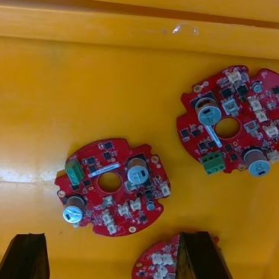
Can I get the width of the circuit boards at (111, 185) in meters?

0.092m

What's the distance from my viewpoint to the circuit boards at (111, 185) in meters?

0.252m

